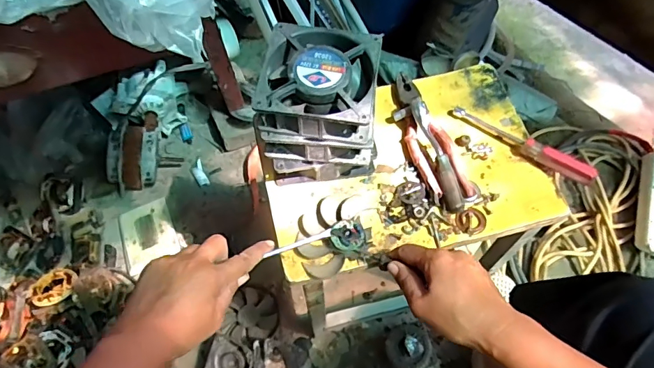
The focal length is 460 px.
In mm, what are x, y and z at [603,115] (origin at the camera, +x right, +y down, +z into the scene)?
(703, -175, 1157)

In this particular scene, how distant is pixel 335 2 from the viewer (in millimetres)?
1068

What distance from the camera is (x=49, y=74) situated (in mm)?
471

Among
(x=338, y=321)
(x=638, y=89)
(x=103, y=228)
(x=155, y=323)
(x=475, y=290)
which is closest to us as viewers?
(x=155, y=323)

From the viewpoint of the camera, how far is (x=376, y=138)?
572 millimetres

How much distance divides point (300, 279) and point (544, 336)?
0.24m

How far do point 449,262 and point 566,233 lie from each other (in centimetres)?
65.8

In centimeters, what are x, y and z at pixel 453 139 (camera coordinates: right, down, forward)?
(16.0, -5.7, 57.6)

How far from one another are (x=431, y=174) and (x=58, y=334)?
70.6 centimetres

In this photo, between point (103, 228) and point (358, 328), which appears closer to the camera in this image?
point (358, 328)

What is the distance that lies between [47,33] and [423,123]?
405mm

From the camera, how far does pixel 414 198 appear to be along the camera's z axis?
52.7 centimetres

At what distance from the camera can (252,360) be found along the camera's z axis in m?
0.77

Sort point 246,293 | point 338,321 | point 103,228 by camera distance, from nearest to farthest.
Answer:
point 338,321, point 246,293, point 103,228

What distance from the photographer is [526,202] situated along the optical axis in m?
0.52

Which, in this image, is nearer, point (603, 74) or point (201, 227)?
point (201, 227)

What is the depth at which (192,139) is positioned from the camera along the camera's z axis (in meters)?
1.10

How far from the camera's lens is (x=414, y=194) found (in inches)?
20.92

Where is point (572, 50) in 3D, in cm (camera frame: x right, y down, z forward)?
(67.5, -36.8, 125.4)

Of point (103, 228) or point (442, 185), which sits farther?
point (103, 228)

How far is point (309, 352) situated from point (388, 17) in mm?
751

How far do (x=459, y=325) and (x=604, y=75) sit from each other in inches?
43.50

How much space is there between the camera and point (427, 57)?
1.05 metres
